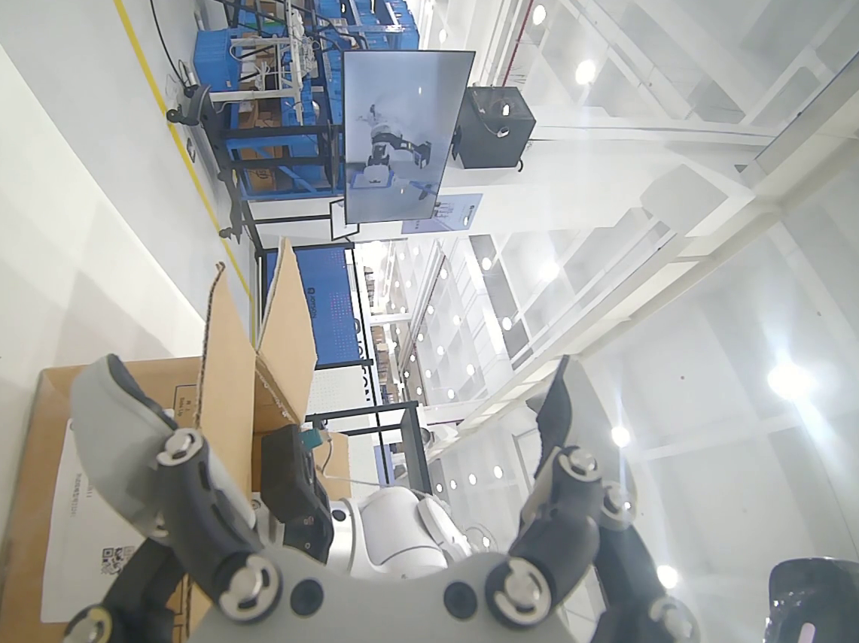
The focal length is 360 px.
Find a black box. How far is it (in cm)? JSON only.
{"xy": [494, 128], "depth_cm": 328.6}
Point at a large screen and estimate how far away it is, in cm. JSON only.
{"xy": [396, 138], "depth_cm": 265.8}
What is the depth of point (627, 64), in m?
3.775
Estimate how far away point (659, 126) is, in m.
3.650
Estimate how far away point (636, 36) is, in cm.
369.8
